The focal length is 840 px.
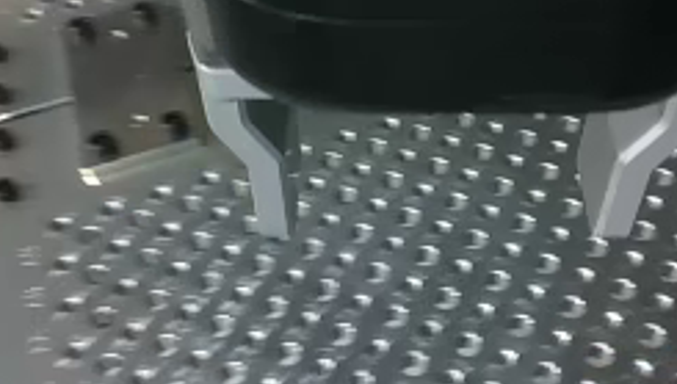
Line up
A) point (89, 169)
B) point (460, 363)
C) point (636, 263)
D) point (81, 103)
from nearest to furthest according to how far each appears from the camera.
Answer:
1. point (460, 363)
2. point (636, 263)
3. point (89, 169)
4. point (81, 103)

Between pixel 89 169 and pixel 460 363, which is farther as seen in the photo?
pixel 89 169

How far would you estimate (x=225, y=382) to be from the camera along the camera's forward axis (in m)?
0.295

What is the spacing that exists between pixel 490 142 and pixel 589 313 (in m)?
0.088

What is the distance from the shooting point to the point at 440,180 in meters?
0.340

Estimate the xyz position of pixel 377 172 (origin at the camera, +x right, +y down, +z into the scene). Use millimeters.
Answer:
(16, -8, 345)

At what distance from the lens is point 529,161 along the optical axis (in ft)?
1.120

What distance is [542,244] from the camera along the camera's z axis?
1.036ft

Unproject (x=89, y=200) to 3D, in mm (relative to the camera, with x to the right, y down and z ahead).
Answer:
(-102, 3, 351)

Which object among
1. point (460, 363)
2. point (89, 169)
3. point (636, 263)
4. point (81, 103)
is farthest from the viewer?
point (81, 103)

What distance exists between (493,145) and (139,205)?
14.8 cm

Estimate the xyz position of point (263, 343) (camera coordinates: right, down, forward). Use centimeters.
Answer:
(-2.6, 5.4, 30.3)

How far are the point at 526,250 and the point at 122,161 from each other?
0.170m

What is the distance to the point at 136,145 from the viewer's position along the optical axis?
14.23 inches

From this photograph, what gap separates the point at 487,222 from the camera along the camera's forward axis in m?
0.324

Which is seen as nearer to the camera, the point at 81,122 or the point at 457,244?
the point at 457,244

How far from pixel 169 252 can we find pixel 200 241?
13 millimetres

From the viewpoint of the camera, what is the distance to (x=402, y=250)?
12.64 inches

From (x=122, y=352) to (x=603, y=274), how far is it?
17.6cm

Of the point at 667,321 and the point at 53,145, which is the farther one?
the point at 53,145

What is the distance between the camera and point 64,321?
316 mm

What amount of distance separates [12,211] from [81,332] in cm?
7.0

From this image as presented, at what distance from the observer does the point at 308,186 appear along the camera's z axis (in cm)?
34.7
